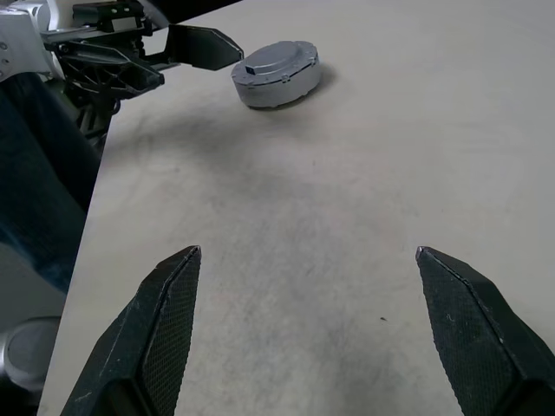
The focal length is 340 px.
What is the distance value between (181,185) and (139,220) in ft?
0.142

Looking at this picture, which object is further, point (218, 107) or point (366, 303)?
point (218, 107)

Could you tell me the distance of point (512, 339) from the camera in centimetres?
6.5

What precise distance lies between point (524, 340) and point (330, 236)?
0.138m

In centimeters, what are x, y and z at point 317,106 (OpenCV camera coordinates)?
(3.9, -9.1, 30.8)

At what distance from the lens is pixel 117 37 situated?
0.250 meters

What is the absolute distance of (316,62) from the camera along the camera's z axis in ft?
1.036

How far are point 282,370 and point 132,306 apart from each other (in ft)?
0.344

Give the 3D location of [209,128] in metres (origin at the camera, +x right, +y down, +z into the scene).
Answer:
(-0.063, -0.077, 0.335)

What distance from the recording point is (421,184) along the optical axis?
209 mm

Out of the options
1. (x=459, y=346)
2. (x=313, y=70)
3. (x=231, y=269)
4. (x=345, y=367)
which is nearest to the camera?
(x=459, y=346)

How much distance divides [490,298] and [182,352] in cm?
7.1

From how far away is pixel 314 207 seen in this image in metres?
0.221

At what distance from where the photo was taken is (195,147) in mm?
317

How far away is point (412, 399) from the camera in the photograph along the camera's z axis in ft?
0.440

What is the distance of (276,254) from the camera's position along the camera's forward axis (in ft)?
0.666

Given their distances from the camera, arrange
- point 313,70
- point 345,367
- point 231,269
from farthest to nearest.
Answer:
point 313,70 → point 231,269 → point 345,367

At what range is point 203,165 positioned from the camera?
29.3 centimetres

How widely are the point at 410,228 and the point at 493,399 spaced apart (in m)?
0.131

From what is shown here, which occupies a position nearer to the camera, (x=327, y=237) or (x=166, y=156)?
(x=327, y=237)

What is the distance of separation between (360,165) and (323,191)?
0.108ft

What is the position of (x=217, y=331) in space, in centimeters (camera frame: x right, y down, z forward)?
(-3.0, 6.6, 18.1)
